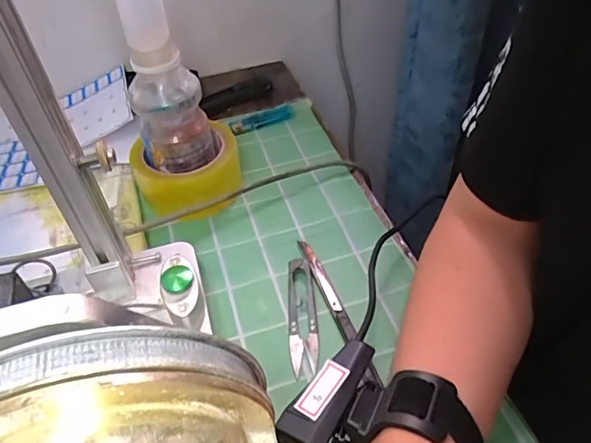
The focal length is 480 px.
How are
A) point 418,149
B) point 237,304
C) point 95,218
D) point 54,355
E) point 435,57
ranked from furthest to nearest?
point 418,149 > point 435,57 > point 237,304 > point 95,218 > point 54,355

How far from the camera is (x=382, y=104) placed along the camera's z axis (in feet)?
2.471

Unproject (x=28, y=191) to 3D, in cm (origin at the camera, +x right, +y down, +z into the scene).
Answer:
(-26.7, -3.0, 48.1)

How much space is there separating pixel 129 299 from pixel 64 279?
6.2 cm

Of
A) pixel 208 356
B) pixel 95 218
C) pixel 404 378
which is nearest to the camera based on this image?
pixel 208 356

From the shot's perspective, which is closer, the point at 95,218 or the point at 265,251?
the point at 95,218

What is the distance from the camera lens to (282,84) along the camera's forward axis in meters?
0.604

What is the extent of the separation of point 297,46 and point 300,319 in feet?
1.383

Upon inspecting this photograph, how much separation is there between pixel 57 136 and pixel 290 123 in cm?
30.3

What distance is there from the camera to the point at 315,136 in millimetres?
539

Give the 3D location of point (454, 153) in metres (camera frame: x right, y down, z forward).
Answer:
(0.234, -0.100, 0.709)

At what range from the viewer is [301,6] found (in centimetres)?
63.5

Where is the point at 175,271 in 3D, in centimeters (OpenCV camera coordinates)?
(-8.9, 3.7, 35.6)

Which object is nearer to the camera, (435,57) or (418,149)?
(435,57)

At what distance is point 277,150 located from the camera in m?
0.529

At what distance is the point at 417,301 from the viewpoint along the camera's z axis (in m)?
0.310

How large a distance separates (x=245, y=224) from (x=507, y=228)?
23.4cm

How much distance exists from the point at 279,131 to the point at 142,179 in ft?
0.576

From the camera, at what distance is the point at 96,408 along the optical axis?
141mm

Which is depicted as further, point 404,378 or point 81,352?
point 404,378

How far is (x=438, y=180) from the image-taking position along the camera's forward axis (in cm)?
76.0

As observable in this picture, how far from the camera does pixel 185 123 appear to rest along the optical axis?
42.2cm

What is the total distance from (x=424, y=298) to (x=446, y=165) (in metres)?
0.467
